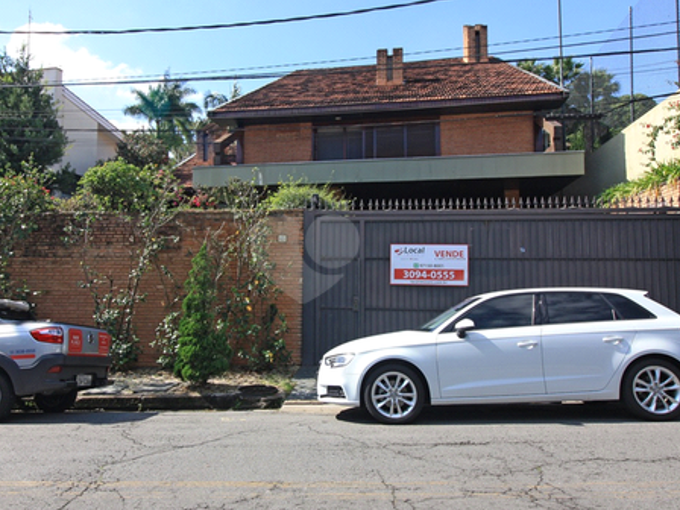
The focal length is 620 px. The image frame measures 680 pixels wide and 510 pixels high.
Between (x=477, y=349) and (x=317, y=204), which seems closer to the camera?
(x=477, y=349)

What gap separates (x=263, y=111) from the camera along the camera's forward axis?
69.5 feet

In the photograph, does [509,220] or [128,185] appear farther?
[128,185]

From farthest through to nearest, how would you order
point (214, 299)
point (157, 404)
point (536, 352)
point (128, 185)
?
point (128, 185) → point (214, 299) → point (157, 404) → point (536, 352)

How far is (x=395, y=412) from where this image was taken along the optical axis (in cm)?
723

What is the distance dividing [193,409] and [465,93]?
50.5 ft

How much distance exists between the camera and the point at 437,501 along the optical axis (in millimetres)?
4529

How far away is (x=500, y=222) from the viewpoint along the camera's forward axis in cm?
1131

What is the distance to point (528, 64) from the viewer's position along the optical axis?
3681 centimetres

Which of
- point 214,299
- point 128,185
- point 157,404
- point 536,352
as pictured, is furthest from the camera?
point 128,185

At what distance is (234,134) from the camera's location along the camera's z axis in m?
23.3

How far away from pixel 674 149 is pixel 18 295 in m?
13.8

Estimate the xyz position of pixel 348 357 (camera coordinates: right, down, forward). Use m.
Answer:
(0.10, 1.23, 7.43)

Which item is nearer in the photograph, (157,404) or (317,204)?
(157,404)

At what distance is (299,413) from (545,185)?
52.6ft

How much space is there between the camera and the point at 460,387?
7.22m

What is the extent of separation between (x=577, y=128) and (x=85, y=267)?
30695 mm

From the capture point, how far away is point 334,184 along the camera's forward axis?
20575mm

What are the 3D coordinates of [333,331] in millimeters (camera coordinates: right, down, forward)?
(-133, 1414, 11398)

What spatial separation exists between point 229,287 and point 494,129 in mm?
12884

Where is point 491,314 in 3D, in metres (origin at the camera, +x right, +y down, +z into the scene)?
(1.81, 0.72, 7.55)

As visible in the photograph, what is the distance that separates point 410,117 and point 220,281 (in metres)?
12.1

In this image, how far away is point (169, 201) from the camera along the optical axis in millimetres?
11855
